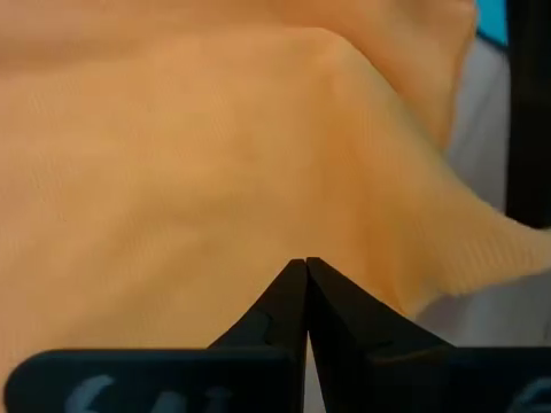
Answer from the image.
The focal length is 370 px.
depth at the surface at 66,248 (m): 0.120
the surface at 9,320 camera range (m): 0.110
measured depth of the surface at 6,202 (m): 0.122
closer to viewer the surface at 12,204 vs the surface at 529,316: surface at 12,204
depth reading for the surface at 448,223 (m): 0.111
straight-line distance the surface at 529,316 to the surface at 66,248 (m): 0.187
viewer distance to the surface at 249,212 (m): 0.142
